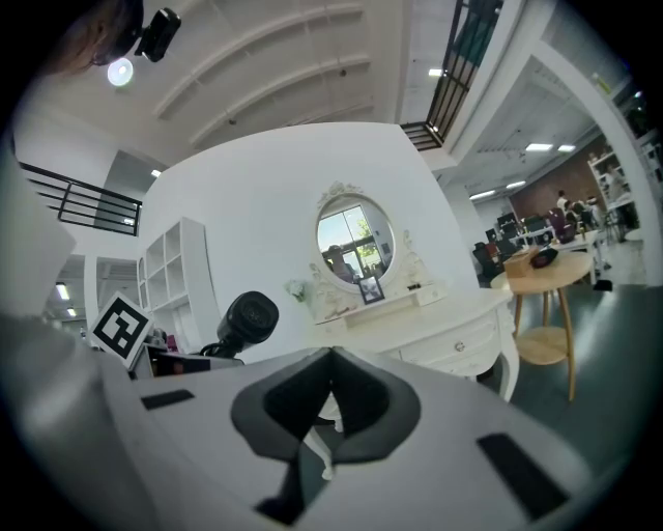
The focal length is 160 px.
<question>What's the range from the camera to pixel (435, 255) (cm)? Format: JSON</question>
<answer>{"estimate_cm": 82.1}</answer>
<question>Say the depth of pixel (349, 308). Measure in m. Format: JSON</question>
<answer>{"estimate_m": 0.806}</answer>
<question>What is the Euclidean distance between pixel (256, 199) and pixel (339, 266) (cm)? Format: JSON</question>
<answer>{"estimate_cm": 81.6}</answer>
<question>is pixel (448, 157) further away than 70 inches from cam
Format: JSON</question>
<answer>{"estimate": true}</answer>
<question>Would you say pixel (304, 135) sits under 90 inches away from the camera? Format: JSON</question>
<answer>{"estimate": true}</answer>
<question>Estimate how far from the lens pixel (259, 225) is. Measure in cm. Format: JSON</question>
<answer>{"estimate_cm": 104.2}</answer>
